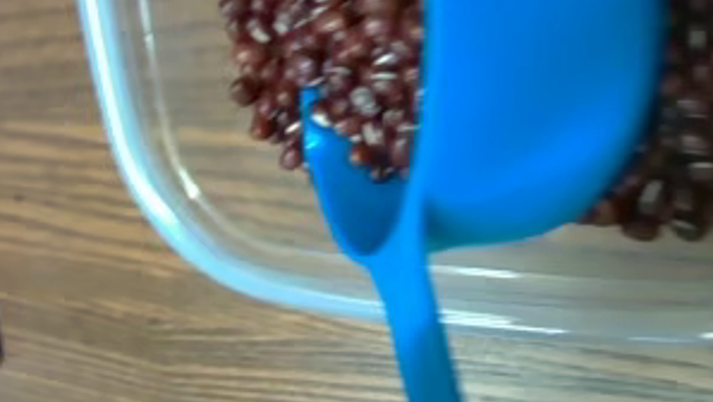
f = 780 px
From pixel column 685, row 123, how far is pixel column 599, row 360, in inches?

about 3.8 in

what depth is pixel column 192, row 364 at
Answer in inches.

about 11.6 in

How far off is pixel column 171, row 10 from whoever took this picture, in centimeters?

about 24.8 cm

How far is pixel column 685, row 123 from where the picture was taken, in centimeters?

about 15.1 cm

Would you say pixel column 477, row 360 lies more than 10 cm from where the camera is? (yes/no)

yes

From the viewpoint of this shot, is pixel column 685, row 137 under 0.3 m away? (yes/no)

yes

